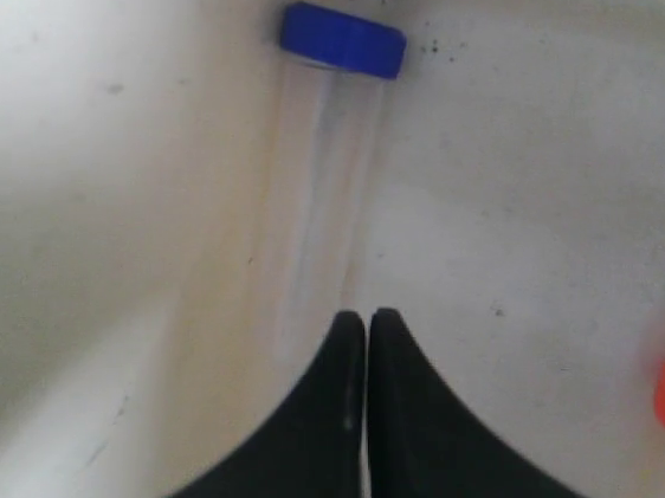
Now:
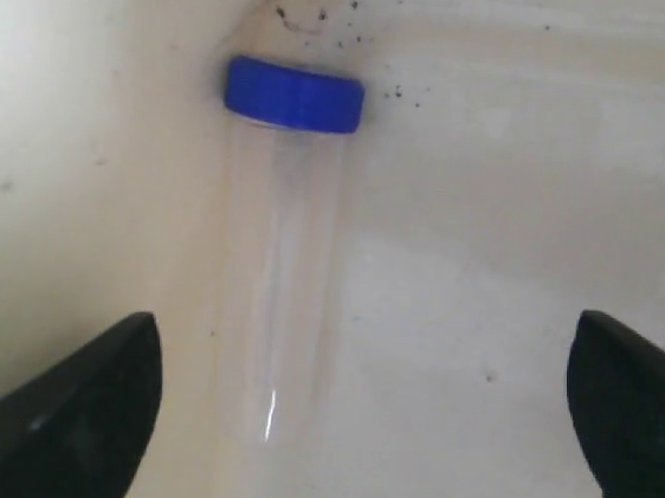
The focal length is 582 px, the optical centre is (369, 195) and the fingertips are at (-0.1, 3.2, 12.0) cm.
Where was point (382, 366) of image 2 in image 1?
[401, 298]
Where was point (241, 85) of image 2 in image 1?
[298, 26]
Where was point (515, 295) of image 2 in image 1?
[525, 239]
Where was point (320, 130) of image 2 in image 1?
[365, 73]
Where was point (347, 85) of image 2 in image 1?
[391, 34]
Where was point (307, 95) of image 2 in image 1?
[355, 38]
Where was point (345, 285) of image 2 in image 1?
[373, 223]
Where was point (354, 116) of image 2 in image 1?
[395, 63]
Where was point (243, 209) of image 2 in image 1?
[288, 143]
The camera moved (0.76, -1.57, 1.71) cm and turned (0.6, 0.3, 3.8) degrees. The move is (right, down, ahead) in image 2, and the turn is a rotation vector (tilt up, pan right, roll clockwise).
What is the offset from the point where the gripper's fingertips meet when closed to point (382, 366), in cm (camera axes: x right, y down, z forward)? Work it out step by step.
Same point in image 1: (401, 298)
Lens distortion: small
With the camera's turn undone = (401, 298) rotated by (-0.6, -0.3, -3.8) degrees = (405, 302)
Parallax in y = 302 − 366 = -64 px
Pixels from centre = 302 − 195 = 107 px
Depth = (focal length × move down − pixels from centre × move ahead) / parallax = (582 × (-1.57) − 107 × 1.71) / (-64) = (-913.74 − 182.97) / (-64) = -1096.71 / (-64) = 17.1 cm
Right of the camera = (x − centre x) × depth / focal length = (382 − 369) × 17.1 / 582 = 0.4 cm
Down from the camera = (y − centre y) × depth / focal length = (366 − 195) × 17.1 / 582 = 5.0 cm
From the fingertips = (right, down, depth) − fingertips = (0.4, 5.0, 17.1) − (-0.1, 3.2, 12.0) = (0.5, 1.8, 5.1) cm
Would the fingertips close on that exact spot? no
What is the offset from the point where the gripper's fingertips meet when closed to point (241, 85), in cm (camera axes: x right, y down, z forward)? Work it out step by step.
Same point in image 1: (298, 26)
Lens distortion: small
With the camera's turn undone = (298, 26) rotated by (-0.6, -0.3, -3.8) degrees = (284, 38)
Parallax in y = 38 − 85 = -47 px
Pixels from centre = 38 − 195 = -157 px
Depth = (focal length × move down − pixels from centre × move ahead) / parallax = (582 × (-1.57) − (-157) × 1.71) / (-47) = (-913.74 − (-268.47)) / (-47) = -645.27 / (-47) = 13.7 cm
Right of the camera = (x − centre x) × depth / focal length = (241 − 369) × 13.7 / 582 = -3.0 cm
Down from the camera = (y − centre y) × depth / focal length = (85 − 195) × 13.7 / 582 = -2.6 cm
From the fingertips = (right, down, depth) − fingertips = (-3.0, -2.6, 13.7) − (-0.1, 3.2, 12.0) = (-2.9, -5.8, 1.7) cm
Would the fingertips close on that exact spot? no
